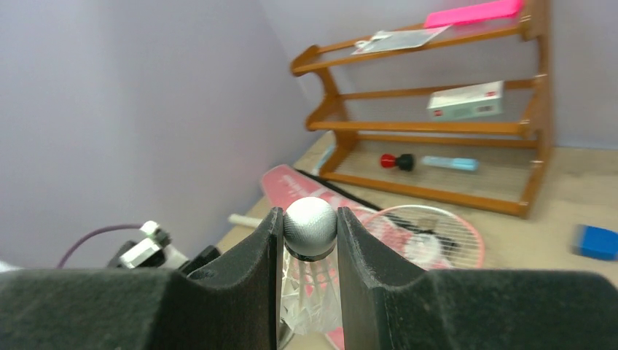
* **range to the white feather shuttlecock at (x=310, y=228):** 14 cm
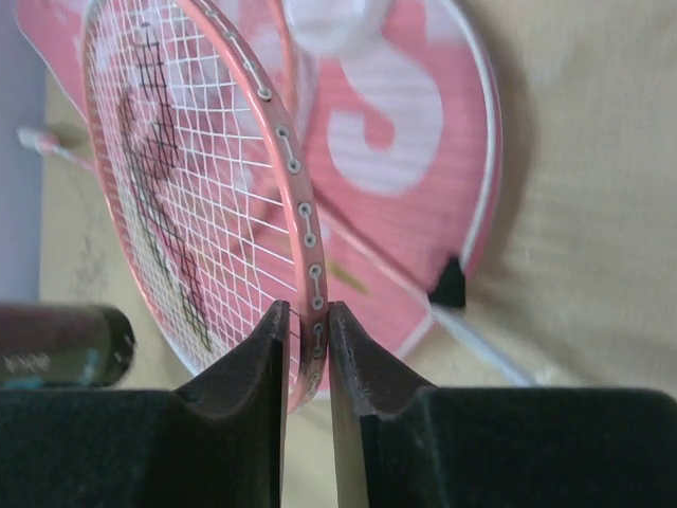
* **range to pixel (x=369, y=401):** 7 cm
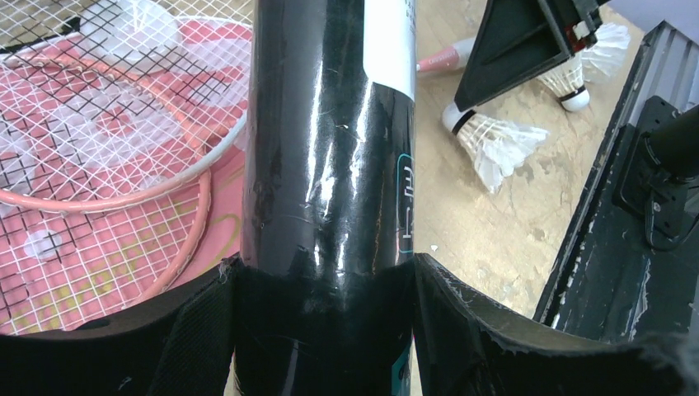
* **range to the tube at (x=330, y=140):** 11 cm
